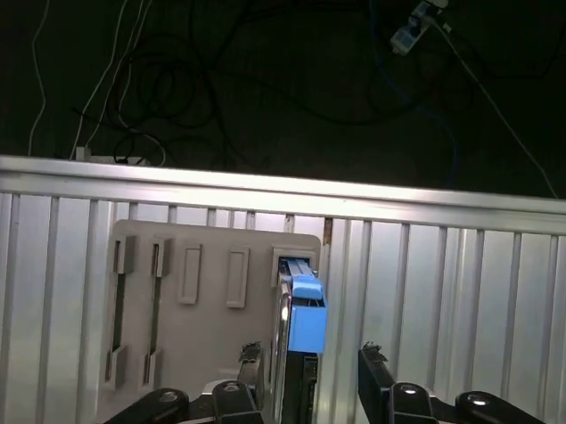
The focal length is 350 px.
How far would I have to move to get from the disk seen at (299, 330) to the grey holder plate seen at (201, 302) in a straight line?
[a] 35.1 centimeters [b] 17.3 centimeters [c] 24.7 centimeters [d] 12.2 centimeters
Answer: [b]
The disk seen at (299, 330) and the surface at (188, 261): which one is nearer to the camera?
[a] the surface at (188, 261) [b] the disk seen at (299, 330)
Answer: [b]
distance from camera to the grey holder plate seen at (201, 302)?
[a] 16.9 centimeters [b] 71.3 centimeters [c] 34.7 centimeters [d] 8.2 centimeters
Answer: [c]
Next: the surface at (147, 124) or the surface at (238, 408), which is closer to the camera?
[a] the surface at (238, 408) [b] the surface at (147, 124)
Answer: [a]
